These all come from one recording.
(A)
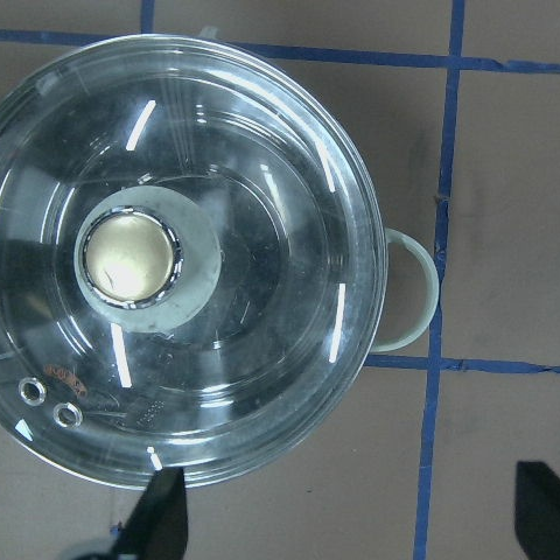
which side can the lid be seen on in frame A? left
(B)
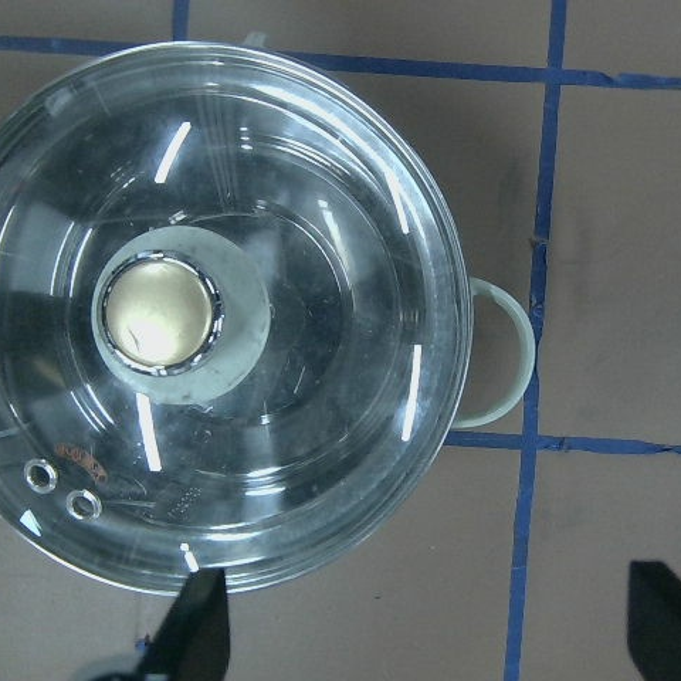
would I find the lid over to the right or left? left
